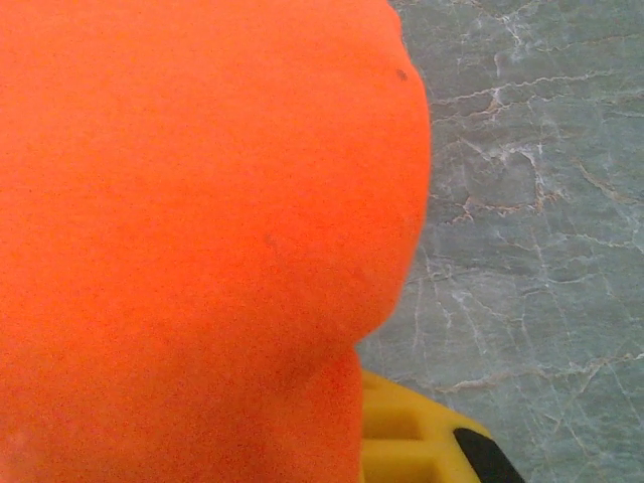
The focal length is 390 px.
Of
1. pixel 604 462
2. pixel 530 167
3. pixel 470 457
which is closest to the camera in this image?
pixel 470 457

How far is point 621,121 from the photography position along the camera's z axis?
0.575ft

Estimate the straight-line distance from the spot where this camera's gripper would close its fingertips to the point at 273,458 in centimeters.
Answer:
3.6

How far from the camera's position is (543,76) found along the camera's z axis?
18.2cm

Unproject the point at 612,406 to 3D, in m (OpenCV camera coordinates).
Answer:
(0.102, 0.060, 0.139)

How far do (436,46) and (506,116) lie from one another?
47 millimetres

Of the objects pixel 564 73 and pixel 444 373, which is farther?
pixel 564 73

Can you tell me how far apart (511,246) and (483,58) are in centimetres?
9.2

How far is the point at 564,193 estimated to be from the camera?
16.4 cm

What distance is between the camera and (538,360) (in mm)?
143

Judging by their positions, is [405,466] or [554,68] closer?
[405,466]

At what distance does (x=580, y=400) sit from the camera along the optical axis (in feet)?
0.458

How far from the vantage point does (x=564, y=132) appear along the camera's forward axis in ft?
0.567

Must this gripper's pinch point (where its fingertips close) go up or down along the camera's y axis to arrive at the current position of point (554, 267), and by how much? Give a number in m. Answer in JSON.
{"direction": "up", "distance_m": 0.024}

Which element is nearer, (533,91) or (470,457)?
(470,457)

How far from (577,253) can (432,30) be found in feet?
0.399

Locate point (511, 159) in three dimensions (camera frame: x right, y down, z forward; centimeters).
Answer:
(8.0, -3.4, 16.8)

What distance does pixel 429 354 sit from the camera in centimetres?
14.3

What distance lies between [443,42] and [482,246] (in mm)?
101

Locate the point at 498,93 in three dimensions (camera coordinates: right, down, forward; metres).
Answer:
(0.079, -0.066, 0.178)

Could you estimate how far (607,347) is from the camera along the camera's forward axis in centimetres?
14.5

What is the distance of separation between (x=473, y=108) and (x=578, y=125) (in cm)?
4.7

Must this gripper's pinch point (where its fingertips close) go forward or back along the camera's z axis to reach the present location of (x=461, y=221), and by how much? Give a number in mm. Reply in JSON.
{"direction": "forward", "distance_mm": 66}

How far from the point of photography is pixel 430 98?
0.177m

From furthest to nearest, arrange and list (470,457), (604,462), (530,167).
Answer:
(530,167) → (604,462) → (470,457)

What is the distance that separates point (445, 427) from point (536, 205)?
0.126 m

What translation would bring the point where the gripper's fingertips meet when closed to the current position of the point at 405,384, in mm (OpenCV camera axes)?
(28, 17, 47)
